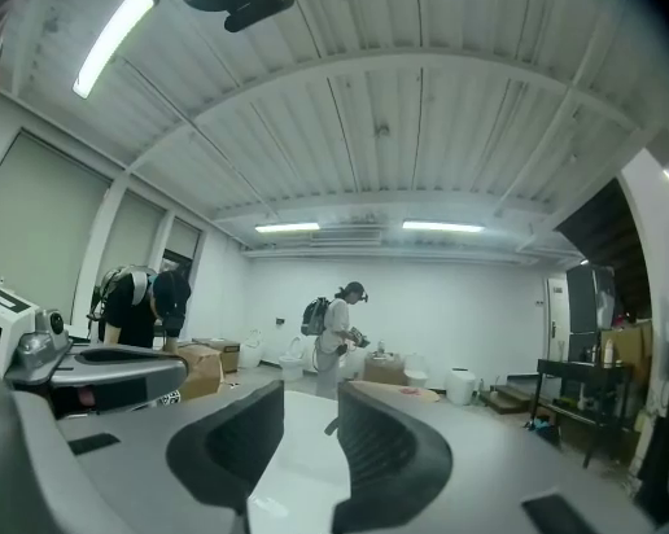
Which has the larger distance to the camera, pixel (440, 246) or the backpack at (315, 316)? pixel (440, 246)
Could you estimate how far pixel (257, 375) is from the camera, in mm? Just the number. 2873
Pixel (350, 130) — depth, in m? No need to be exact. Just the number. 1.66
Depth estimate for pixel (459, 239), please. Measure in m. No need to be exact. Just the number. 3.22
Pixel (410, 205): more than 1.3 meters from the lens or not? yes
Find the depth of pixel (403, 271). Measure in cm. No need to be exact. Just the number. 355
